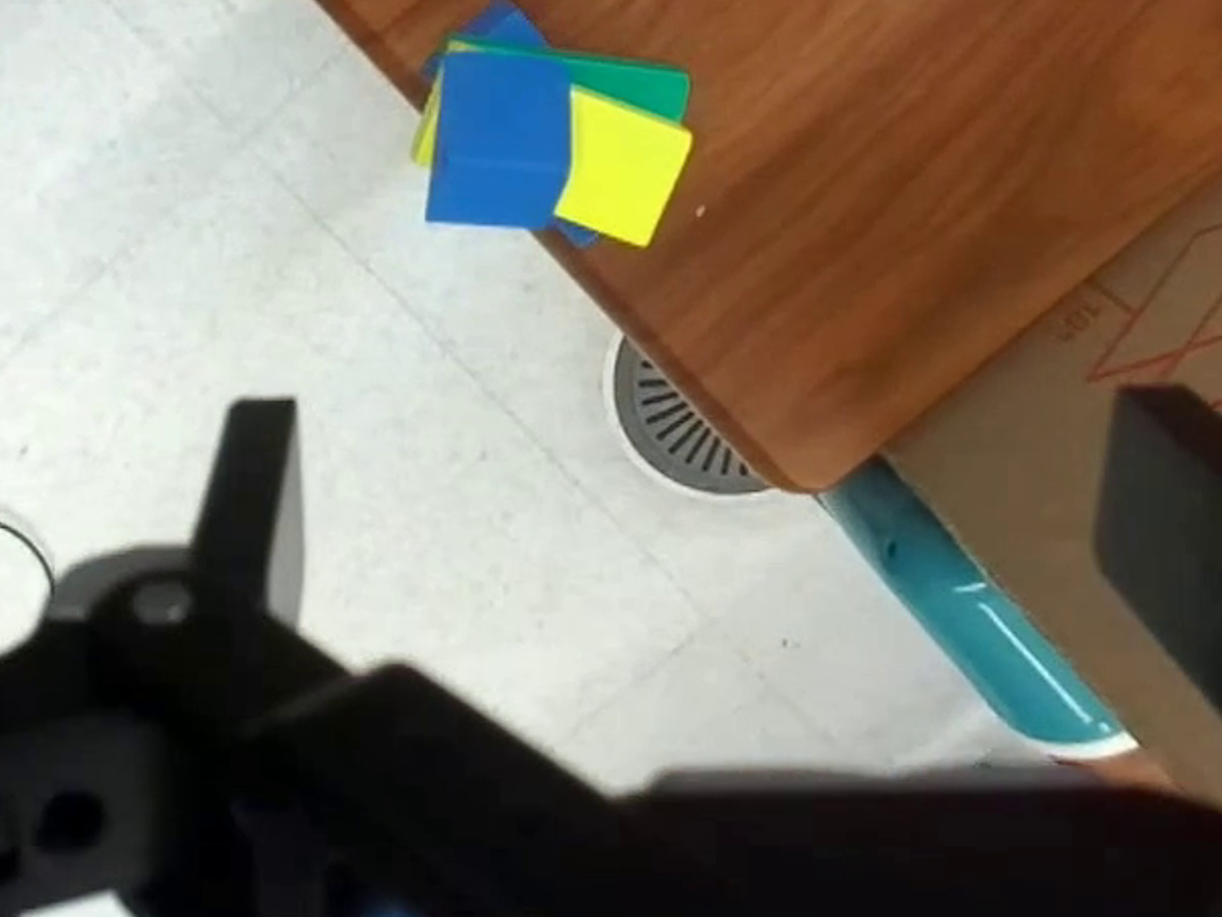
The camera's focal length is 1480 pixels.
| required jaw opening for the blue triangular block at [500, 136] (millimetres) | 30 |
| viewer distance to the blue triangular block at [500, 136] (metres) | 0.33 |
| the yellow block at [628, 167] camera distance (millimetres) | 339 |
